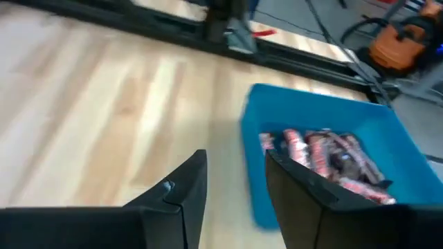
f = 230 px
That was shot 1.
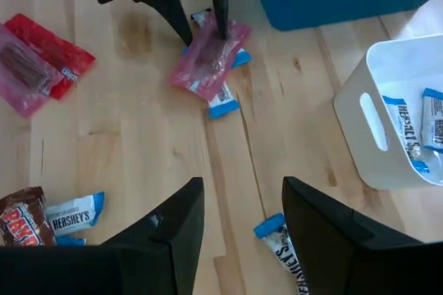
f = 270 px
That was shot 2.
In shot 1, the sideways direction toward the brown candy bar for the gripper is right.
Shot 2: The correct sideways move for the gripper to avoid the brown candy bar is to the right.
